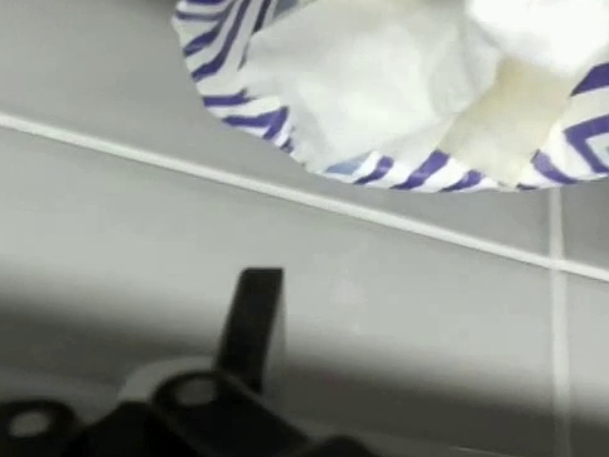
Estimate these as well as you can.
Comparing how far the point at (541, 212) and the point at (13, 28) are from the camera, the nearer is the point at (13, 28).
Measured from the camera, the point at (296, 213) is 43cm away.
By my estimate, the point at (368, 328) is 42cm from the camera.
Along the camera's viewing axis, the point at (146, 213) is 40cm out.
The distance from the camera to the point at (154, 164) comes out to 41cm.
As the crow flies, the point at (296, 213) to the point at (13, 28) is 15cm.
